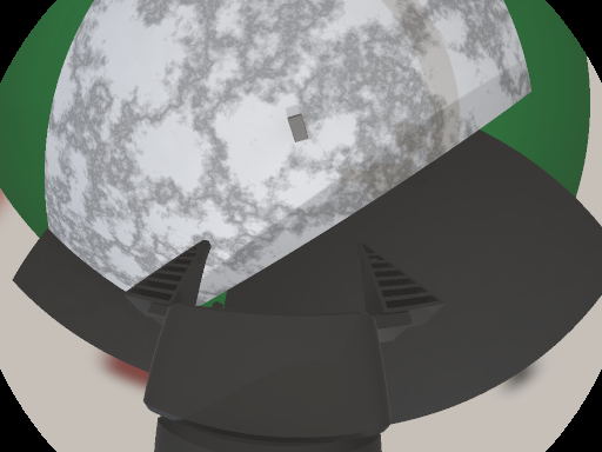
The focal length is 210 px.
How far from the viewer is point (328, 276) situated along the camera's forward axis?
30.70 inches

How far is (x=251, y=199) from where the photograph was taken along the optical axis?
0.43m

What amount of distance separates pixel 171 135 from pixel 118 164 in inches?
7.02

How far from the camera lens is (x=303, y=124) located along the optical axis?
0.32m

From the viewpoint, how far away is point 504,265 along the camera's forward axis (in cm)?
34.8

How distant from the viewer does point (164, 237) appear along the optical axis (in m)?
0.48

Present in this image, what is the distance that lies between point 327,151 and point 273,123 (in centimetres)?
11.2

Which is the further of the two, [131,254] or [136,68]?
[131,254]

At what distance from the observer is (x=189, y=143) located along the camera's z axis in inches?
13.18

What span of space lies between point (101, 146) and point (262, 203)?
1.409ft

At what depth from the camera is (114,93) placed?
233 millimetres

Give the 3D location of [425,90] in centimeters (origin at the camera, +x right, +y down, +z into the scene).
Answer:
(23.2, -25.4, 28.0)

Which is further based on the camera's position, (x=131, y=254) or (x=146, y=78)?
(x=131, y=254)

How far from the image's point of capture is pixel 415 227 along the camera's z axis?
63.3 centimetres

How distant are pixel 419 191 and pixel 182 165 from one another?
2.549ft

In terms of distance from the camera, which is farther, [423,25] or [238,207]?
[238,207]

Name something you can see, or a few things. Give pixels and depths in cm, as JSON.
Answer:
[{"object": "block", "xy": [298, 127], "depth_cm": 32.1}]

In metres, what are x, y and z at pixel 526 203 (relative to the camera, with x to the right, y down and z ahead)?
(0.682, -0.069, 0.356)
